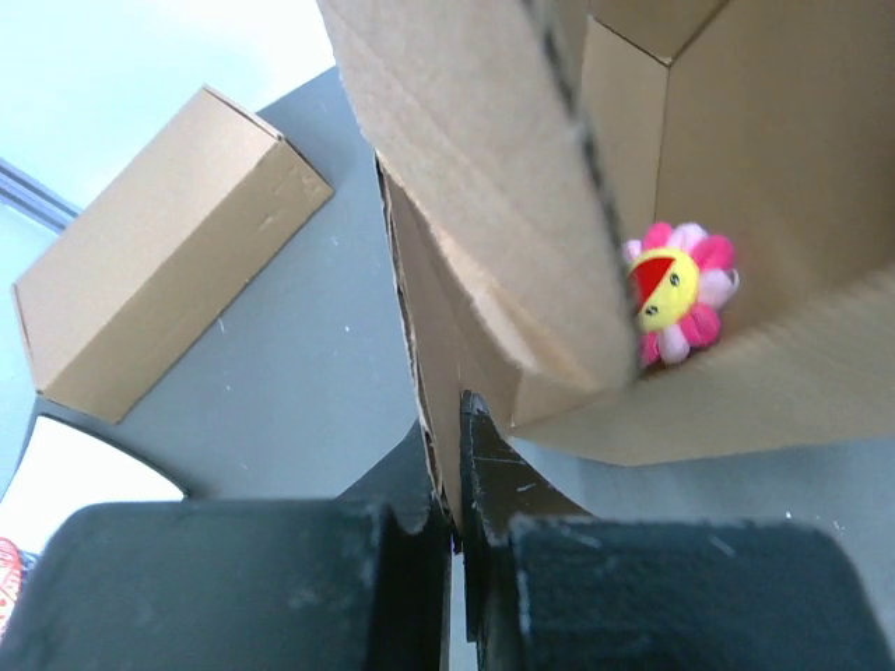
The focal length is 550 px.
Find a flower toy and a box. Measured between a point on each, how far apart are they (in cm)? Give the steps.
Flower toy: pixel (681, 273), depth ≈ 22.4 cm
Box: pixel (119, 297), depth ≈ 40.2 cm
Gap in the image plane ≈ 34.2 cm
Depth gap = 40.2 - 22.4 = 17.8 cm
Distance = √(gap in the image plane² + depth gap²) = √(34.2² + 17.8²) = 38.6 cm
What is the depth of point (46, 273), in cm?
47.9
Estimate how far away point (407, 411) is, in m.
0.319
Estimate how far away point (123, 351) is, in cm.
40.9
